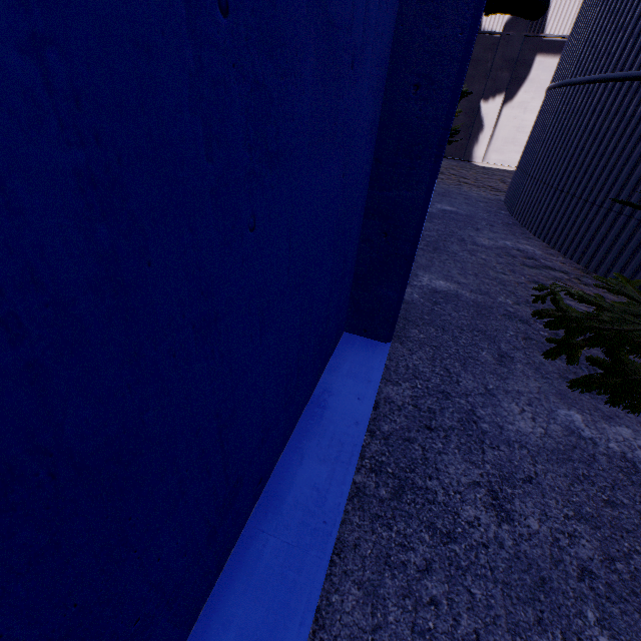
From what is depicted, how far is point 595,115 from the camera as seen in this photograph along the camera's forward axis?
5719 mm

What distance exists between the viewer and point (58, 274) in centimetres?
49

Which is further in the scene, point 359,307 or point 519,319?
point 519,319

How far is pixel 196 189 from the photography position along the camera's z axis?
732 mm

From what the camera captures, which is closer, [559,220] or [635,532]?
[635,532]

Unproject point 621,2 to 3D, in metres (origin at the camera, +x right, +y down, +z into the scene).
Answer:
(5.16, -5.46, 5.50)

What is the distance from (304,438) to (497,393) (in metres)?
1.85

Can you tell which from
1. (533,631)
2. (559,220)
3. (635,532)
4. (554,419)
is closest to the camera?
(533,631)

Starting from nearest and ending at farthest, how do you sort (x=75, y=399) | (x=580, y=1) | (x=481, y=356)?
(x=75, y=399) < (x=481, y=356) < (x=580, y=1)

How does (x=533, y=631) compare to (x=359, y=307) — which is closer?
(x=533, y=631)

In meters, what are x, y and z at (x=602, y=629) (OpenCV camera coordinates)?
(1.43, 1.56, 1.62)

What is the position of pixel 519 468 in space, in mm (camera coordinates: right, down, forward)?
(1444, 1073, 2328)

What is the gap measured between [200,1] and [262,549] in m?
2.16

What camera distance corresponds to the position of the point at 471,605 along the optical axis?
1.65 meters

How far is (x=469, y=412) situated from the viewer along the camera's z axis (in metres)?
2.72

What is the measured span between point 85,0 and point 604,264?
7125 mm

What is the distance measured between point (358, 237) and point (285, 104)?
1.80 m

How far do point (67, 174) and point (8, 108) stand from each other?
0.09 metres

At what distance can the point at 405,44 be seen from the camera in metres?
2.07

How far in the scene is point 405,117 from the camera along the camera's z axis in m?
2.27

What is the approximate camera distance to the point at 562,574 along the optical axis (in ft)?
5.92

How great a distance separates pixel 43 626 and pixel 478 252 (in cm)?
653

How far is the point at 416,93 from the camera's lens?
2.18 m
